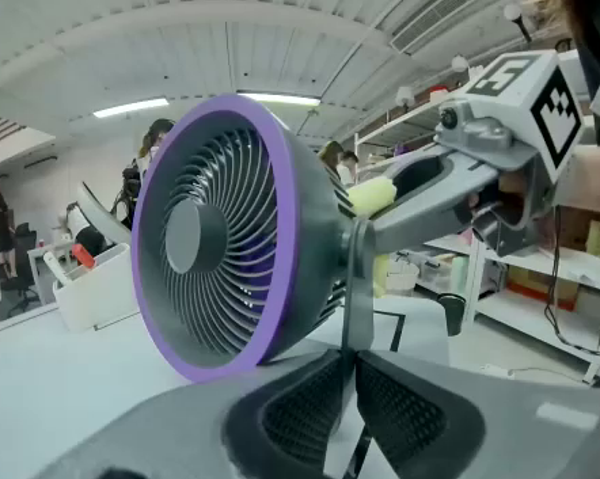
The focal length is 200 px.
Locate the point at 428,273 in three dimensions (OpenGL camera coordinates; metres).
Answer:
(1.149, -0.307, -1.594)

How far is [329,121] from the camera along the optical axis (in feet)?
14.357

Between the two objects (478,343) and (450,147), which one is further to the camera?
(478,343)

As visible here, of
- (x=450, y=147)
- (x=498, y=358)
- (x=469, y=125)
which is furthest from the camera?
(x=498, y=358)

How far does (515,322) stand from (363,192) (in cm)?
167.9

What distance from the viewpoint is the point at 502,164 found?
81mm

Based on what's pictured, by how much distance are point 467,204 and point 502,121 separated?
69 mm

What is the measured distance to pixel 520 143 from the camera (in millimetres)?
78

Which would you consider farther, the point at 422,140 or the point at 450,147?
the point at 422,140

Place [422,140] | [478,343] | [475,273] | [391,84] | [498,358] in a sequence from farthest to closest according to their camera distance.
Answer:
[391,84], [422,140], [475,273], [478,343], [498,358]

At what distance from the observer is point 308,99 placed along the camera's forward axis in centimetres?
279.5

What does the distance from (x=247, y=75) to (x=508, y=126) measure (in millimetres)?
3631

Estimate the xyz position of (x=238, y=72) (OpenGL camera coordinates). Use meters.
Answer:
(-1.005, 2.403, -2.574)

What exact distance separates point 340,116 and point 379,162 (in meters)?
2.441

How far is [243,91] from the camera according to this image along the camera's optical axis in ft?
8.567

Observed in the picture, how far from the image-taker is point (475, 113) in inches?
4.16

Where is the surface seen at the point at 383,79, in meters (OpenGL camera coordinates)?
(1.151, 2.516, -2.539)

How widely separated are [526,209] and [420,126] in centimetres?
255.5

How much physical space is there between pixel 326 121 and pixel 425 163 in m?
5.030

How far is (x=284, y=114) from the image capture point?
161.82 inches

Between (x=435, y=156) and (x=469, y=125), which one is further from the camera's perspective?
(x=435, y=156)

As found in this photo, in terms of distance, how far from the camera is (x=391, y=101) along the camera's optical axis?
2854 millimetres

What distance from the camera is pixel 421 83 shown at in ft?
6.485
